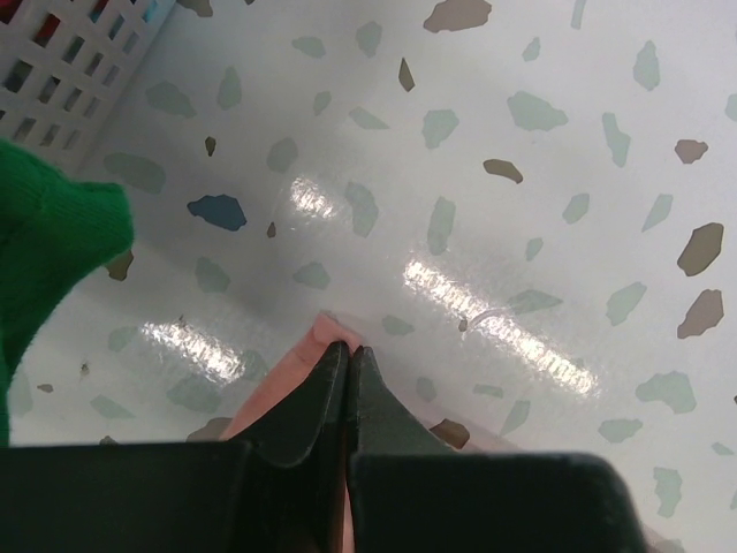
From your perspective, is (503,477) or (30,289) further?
(30,289)

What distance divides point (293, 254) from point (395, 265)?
0.114 ft

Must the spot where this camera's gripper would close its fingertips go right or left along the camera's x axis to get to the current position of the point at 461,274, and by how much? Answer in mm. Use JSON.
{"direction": "right", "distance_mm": 37}

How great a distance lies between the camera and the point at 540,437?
15.8 centimetres

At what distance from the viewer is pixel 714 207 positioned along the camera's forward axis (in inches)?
6.05

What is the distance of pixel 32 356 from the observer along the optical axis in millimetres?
152

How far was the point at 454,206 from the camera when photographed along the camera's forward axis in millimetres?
152

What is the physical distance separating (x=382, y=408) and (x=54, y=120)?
0.106m

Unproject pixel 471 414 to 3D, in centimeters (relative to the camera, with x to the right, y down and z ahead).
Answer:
(3.3, 4.7, 15.7)

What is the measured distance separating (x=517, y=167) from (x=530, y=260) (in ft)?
0.105

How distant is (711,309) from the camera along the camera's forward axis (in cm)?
15.6

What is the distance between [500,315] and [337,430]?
0.089m

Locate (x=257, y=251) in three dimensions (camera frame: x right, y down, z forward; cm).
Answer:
(-4.0, -1.0, 15.1)

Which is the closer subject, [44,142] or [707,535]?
[44,142]

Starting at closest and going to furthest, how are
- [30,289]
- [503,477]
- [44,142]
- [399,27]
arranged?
[503,477]
[30,289]
[44,142]
[399,27]

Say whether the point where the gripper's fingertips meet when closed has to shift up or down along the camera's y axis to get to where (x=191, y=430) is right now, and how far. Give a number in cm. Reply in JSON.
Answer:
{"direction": "down", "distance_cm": 2.8}

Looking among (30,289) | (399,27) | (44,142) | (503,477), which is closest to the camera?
(503,477)

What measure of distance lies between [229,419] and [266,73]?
0.118m

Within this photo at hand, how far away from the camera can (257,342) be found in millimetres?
154

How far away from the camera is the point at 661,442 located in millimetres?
159

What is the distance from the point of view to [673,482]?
160 mm

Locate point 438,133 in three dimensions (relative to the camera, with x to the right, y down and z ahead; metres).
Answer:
(0.021, -0.049, 0.150)

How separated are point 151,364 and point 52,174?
4.26 inches

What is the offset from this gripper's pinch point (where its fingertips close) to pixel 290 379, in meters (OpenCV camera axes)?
(-0.021, 0.010, 0.006)

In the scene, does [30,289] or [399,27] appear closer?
[30,289]

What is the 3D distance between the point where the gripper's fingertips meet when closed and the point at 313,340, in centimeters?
1.5

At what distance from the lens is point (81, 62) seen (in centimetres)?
10.6
